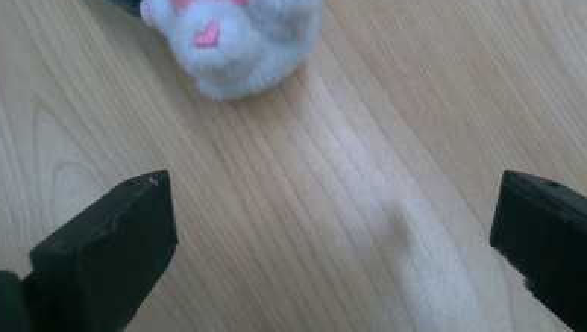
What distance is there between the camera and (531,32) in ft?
0.495

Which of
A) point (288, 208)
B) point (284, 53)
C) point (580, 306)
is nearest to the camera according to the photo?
point (580, 306)

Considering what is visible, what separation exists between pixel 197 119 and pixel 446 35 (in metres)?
0.119

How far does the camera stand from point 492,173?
13.7 cm

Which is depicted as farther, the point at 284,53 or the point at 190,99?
the point at 190,99

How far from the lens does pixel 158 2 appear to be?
4.14 inches

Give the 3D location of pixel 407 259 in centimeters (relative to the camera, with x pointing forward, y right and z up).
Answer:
(13.0, 4.5, -3.7)

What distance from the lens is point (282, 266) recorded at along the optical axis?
0.424 ft

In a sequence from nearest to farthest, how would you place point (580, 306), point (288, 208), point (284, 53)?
point (580, 306)
point (284, 53)
point (288, 208)

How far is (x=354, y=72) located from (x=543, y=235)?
98mm

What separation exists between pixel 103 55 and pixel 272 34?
87 mm

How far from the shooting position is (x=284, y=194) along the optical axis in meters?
0.135

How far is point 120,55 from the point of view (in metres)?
0.146

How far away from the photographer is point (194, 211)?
133 mm

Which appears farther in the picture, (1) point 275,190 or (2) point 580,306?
(1) point 275,190

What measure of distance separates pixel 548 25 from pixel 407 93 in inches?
3.14

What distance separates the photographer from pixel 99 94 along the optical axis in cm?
14.3

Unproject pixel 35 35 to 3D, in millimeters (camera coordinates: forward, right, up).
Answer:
(148, -114, 58)

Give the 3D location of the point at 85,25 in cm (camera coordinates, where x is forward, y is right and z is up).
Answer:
(14.9, -9.3, 6.4)

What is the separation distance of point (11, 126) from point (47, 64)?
30mm

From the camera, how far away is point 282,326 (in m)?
0.125

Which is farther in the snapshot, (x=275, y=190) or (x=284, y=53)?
(x=275, y=190)

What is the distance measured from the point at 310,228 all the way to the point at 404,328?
0.171ft
